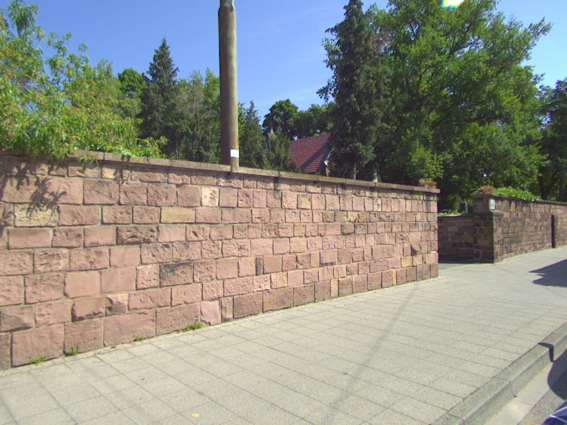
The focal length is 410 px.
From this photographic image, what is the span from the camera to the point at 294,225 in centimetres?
620

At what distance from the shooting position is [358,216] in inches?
293

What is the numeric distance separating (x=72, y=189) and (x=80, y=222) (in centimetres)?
32

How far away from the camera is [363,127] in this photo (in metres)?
18.2

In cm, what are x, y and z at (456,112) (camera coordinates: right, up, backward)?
(1159, 652, -2944)

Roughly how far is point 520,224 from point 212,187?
1395cm

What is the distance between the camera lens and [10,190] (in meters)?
3.37

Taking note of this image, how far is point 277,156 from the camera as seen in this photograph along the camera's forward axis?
29.3m

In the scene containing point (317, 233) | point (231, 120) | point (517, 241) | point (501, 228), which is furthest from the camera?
point (517, 241)

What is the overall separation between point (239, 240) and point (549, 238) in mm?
17307

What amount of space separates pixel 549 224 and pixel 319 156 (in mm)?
32465

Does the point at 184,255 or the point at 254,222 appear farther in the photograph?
the point at 254,222

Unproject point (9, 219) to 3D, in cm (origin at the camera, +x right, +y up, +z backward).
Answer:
(-243, -5, -337)

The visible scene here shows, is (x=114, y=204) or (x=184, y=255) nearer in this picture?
(x=114, y=204)

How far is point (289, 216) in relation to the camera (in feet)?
20.1

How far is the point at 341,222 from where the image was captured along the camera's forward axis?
277 inches

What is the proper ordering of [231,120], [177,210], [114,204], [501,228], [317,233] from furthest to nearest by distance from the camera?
[501,228] > [231,120] > [317,233] > [177,210] > [114,204]

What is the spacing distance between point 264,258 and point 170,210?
165 centimetres

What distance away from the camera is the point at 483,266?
1244 centimetres

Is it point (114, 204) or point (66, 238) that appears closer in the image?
point (66, 238)

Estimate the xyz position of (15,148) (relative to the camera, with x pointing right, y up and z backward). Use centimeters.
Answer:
(-236, 55, -334)

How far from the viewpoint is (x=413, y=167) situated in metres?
28.1

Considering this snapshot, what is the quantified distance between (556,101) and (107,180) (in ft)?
125
